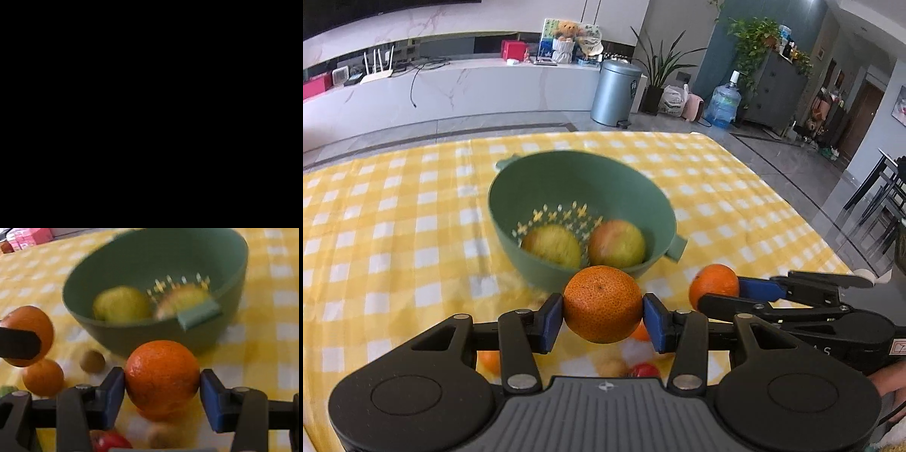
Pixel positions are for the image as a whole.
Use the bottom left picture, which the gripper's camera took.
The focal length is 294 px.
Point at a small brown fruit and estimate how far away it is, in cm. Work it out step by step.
Location: (92, 361)
Endpoints: (86, 351), (97, 373)
Span in pixels = √((97 - 86)² + (373 - 351)²) = 25 px
Physical span ≈ 2.5 cm
Depth = focal length × physical span / span in pixels = 294 × 2.5 / 25 = 29.4 cm
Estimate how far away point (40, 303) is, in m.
0.447
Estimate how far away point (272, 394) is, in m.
0.227
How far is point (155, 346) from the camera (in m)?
0.142
